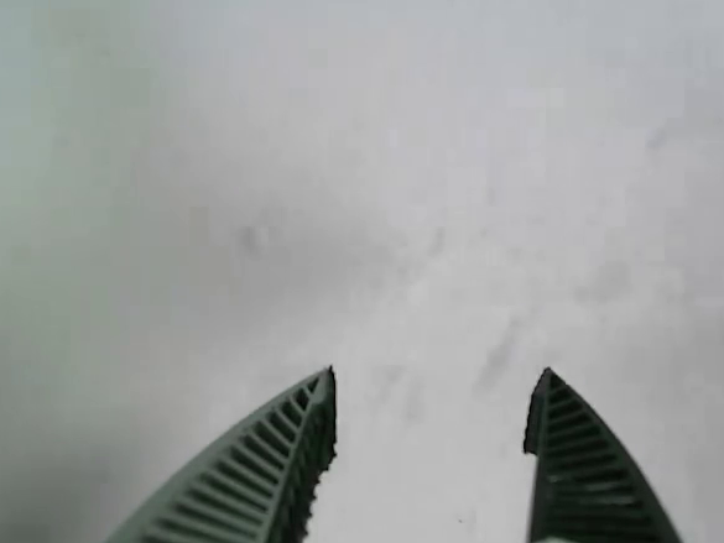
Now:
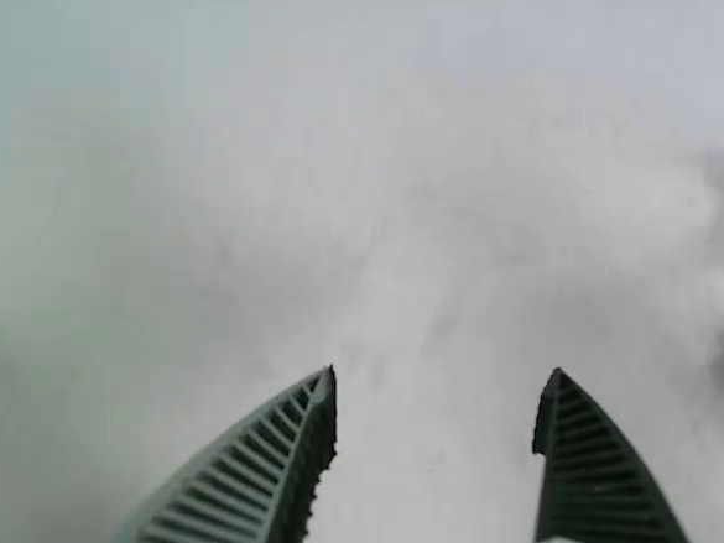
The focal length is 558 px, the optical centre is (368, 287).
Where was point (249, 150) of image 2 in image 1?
[285, 119]
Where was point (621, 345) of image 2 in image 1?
[699, 409]
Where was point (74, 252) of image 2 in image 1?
[66, 219]
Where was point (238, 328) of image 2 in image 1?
[254, 334]
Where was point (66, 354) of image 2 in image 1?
[49, 340]
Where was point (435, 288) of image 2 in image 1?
[490, 315]
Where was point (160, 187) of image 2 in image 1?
[173, 151]
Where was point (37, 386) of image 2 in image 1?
[13, 373]
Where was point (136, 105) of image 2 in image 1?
[152, 45]
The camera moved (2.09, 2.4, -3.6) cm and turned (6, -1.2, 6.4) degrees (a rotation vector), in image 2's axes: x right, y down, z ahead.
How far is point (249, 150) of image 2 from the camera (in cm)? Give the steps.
In image 1: (285, 119)
Lens distortion: small
Without the rotation = (285, 119) rotated by (-6, 1.2, -6.4) degrees = (284, 191)
Parallax in y = 191 - 150 = 41 px
Pixels from centre = 191 - 287 = -96 px
Depth = (focal length * move down - pixels from centre * move ahead) / parallax = (558 * 2.4 - (-96) * (-3.6)) / 41 = (1339.2 - 345.6) / 41 = 993.6 / 41 = 24.2 cm
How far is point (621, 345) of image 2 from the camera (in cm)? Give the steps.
In image 1: (699, 409)
Lens distortion: small
Without the rotation = (699, 409) rotated by (-6, 1.2, -6.4) degrees = (739, 433)
Parallax in x = 739 - 621 = 118 px
Pixels from centre = 739 - 368 = 371 px
Depth = (focal length * move right - pixels from centre * move ahead) / parallax = (558 * 2.09 - 371 * (-3.6)) / 118 = (1166.22 - (-1335.6)) / 118 = 2501.82 / 118 = 21.2 cm
